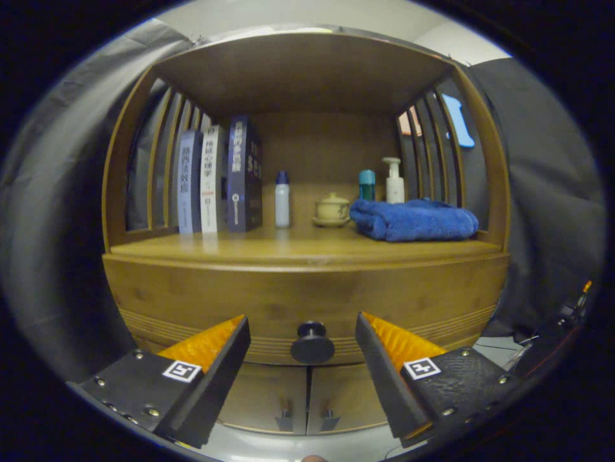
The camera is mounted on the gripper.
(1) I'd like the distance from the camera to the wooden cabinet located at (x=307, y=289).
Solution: approx. 7.5 in
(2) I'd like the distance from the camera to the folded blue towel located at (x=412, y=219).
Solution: approx. 9.9 in
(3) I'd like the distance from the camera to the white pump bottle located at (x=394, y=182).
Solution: approx. 18.3 in
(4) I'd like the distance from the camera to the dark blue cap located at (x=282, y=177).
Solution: approx. 18.1 in
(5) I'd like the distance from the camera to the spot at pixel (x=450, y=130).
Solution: approx. 11.5 in
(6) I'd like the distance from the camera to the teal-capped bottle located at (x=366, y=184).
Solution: approx. 17.9 in
